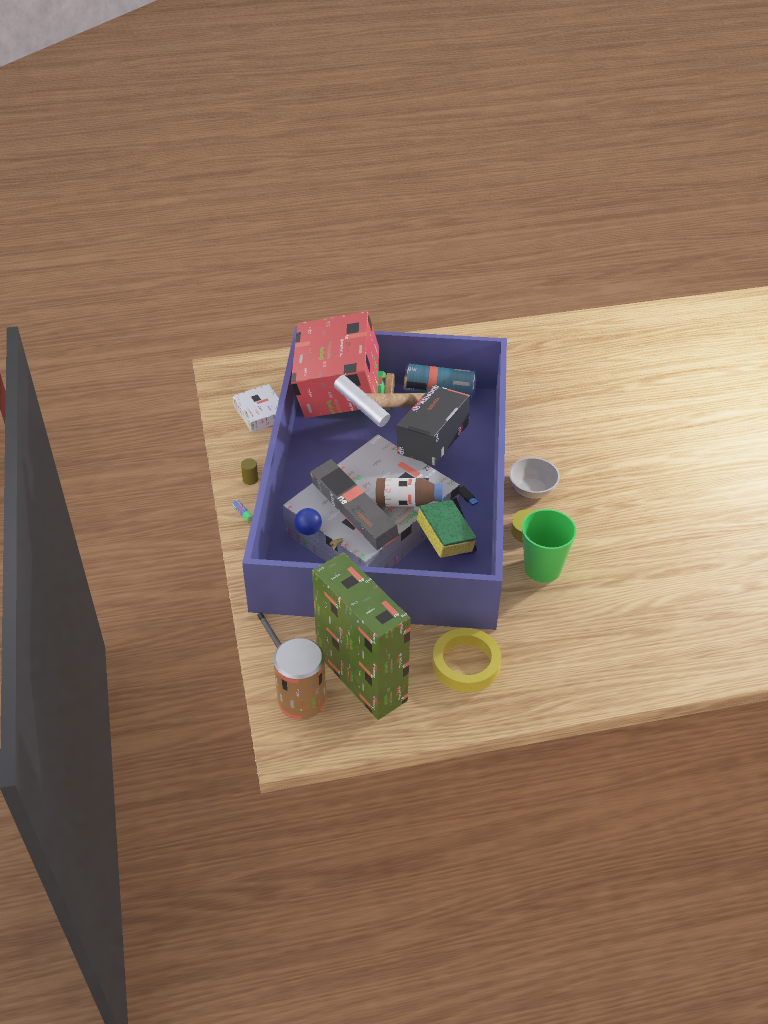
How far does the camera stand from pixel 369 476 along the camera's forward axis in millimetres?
1996

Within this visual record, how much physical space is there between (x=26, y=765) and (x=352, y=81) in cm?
407.4

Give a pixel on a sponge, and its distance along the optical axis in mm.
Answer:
[446, 528], 1876 mm

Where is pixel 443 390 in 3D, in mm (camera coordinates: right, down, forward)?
(106, -216, 2067)

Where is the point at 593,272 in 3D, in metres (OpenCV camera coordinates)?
(0.729, -0.833, 4.050)

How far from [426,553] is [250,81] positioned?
3666mm

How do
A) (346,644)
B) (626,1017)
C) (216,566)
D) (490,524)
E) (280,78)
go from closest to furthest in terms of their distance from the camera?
1. (346,644)
2. (490,524)
3. (626,1017)
4. (216,566)
5. (280,78)

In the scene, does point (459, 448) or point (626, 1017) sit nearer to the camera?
point (459, 448)

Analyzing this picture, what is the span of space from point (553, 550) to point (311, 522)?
0.390 metres

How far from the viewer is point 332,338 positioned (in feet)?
6.850

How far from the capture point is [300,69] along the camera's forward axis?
5.099 metres

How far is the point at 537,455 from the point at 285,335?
1.823 metres

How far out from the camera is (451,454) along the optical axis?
2.135 meters

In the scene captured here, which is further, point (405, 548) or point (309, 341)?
point (309, 341)

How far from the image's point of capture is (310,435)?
2.168 m

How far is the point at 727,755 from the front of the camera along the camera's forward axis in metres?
2.709

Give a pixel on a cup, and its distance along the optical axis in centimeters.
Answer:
(546, 535), 193.9 centimeters

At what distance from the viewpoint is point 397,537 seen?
6.197 ft

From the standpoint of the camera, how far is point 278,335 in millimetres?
3793
